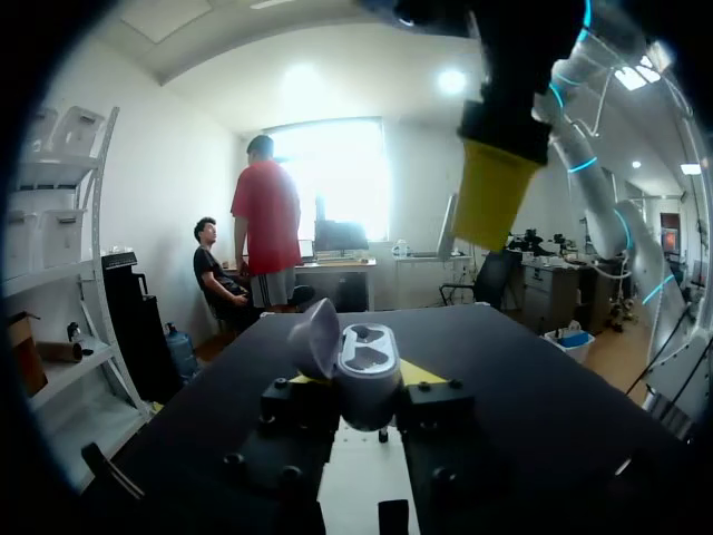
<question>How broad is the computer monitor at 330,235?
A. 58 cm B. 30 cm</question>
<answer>B. 30 cm</answer>
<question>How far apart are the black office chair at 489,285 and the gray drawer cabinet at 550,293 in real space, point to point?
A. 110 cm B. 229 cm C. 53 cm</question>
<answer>C. 53 cm</answer>
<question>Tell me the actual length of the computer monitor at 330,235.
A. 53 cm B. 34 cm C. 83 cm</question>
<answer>A. 53 cm</answer>
